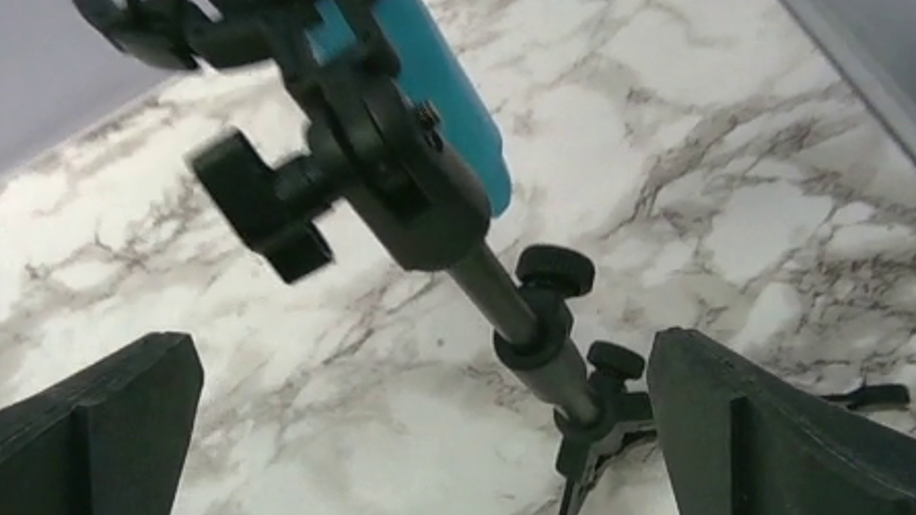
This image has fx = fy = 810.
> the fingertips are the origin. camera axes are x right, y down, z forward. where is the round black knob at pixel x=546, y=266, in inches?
(1.2, -0.5, 2.7)
